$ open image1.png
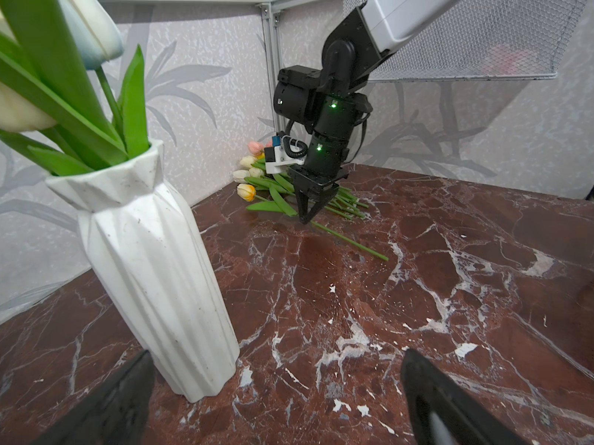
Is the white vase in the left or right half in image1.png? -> left
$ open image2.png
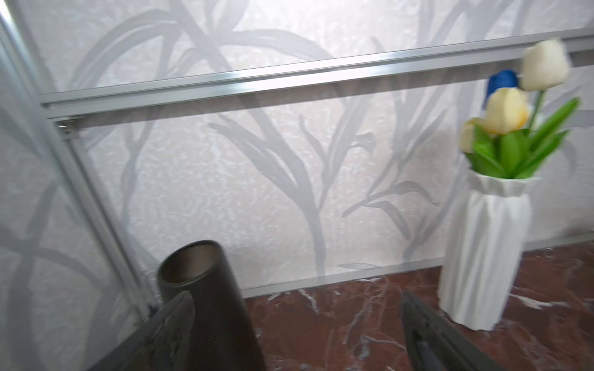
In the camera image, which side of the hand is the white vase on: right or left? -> right
